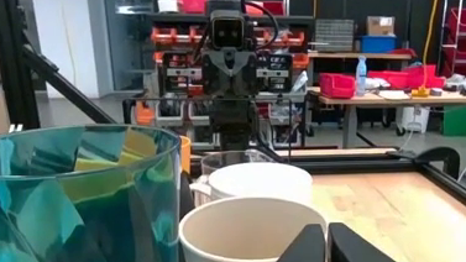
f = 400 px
Which way to the teal cup from the tool tip, left or right? Answer in a sentence. -> Measured against the claw, the teal cup lies left.
How much reach is still needed along the approach axis to get level with the teal cup in cm? Answer in a sentence. -> Depth-wise, along the approach, the teal cup lies in front of the fingers by 4 cm.
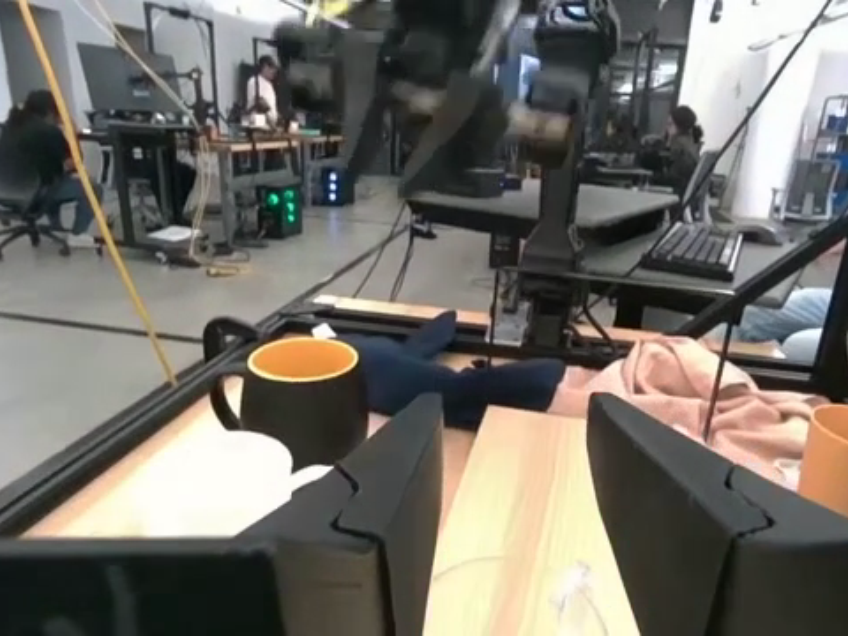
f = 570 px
Which way to the dark mug seen at (317, 416) from the tool tip, left or right? Answer in a sentence. -> Measured against the claw, the dark mug seen at (317, 416) lies left.
How much reach is still needed along the approach axis to get level with the dark mug seen at (317, 416) in cm? Answer in a sentence. -> Depth-wise, along the approach, the dark mug seen at (317, 416) lies in front of the fingers by 30 cm.
